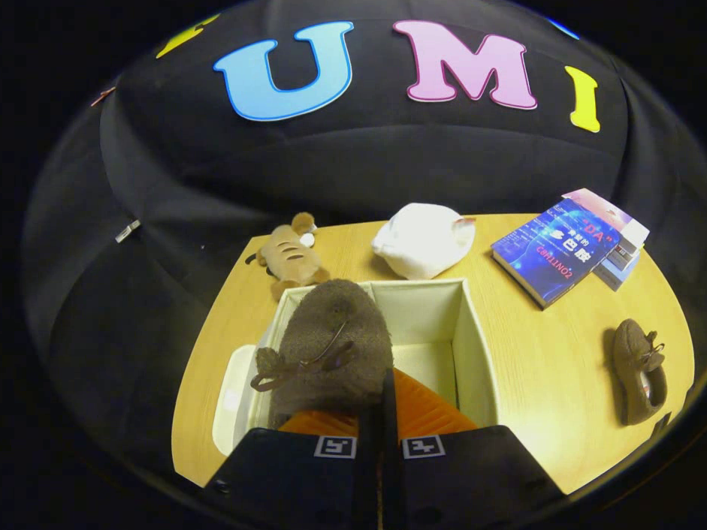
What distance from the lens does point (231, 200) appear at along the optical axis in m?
0.650

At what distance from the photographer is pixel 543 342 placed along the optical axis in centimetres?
28.1

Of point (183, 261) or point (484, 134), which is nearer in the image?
point (484, 134)

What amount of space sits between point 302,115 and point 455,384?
2.177ft

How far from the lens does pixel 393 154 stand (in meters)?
0.535

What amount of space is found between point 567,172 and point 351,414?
2.956 feet

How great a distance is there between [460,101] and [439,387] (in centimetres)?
66.2

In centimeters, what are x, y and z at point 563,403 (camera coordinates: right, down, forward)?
(29.3, 22.8, 19.6)

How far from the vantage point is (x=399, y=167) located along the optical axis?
1.839 ft

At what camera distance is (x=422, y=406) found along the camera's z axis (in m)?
0.091

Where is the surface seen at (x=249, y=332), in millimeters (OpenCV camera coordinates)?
(-209, 150, 442)

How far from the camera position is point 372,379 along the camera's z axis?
11.3 cm

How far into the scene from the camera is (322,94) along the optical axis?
418mm

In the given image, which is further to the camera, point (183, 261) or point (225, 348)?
point (183, 261)

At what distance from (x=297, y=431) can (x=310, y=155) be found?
0.612m

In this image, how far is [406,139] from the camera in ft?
1.651

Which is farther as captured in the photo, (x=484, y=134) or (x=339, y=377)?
(x=484, y=134)

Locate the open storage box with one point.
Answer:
[476, 347]
